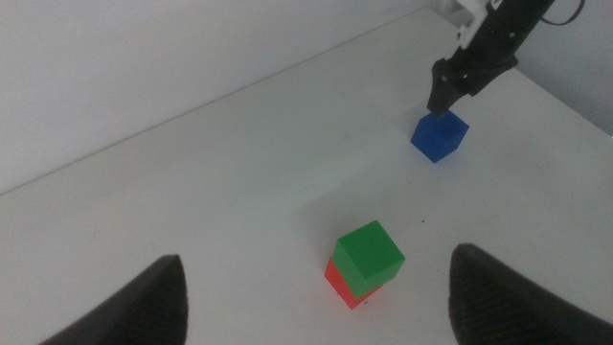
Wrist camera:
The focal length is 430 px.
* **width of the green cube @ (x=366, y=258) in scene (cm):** 6.6
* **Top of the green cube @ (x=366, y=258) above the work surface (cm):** 10.7
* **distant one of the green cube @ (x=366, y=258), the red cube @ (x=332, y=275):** red cube
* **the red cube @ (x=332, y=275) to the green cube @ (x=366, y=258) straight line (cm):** 8.4
